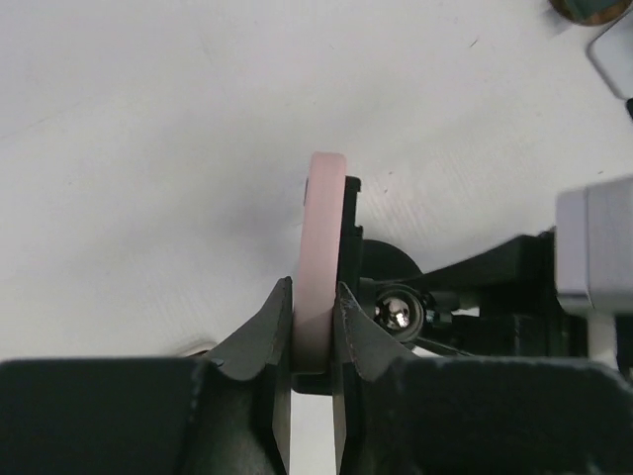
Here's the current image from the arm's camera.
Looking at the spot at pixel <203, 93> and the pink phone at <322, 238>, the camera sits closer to the pink phone at <322, 238>.
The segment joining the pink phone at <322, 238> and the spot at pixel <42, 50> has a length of fourteen inches.
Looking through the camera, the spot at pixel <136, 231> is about thirteen inches away.
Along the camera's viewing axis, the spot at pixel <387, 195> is fourteen inches out.
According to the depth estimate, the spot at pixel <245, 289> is fourteen inches from the camera.
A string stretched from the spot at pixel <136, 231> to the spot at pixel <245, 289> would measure four inches.
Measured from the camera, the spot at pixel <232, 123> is thirteen inches away.
